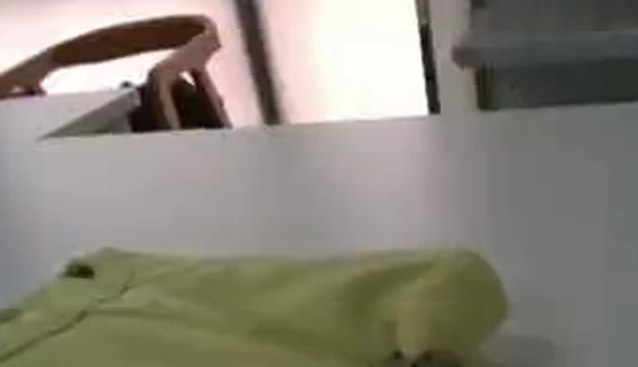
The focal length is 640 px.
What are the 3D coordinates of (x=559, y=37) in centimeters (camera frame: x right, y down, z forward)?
(38.8, -23.4, 101.1)

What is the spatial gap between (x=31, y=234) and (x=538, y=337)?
1.288 feet

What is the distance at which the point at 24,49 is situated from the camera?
2.285 meters

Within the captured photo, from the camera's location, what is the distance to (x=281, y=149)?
570mm

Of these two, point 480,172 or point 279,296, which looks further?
point 480,172

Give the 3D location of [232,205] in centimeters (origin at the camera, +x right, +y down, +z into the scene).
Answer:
(-6.1, 1.7, 47.7)

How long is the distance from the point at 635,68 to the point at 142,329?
49.98 inches

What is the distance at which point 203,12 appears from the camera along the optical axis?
196.5cm

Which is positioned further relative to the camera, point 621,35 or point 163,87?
point 163,87

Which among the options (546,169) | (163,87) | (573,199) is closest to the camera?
(573,199)

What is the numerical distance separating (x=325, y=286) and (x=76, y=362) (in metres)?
0.106

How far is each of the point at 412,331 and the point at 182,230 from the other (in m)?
0.252

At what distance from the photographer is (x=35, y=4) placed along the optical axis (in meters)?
2.196

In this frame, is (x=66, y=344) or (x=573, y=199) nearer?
(x=66, y=344)

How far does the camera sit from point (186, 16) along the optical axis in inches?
74.39

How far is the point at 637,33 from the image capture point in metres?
0.951

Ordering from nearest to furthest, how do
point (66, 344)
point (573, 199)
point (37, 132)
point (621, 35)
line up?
point (66, 344)
point (573, 199)
point (37, 132)
point (621, 35)

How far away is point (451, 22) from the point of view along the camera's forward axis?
147.0cm

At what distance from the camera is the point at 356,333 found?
0.860 feet

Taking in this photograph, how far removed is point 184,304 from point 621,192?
0.258 m

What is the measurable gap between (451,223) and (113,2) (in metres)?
1.924

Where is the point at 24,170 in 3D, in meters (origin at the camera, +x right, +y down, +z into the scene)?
(-0.288, -0.010, 0.674)

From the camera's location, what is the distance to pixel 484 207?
388 millimetres
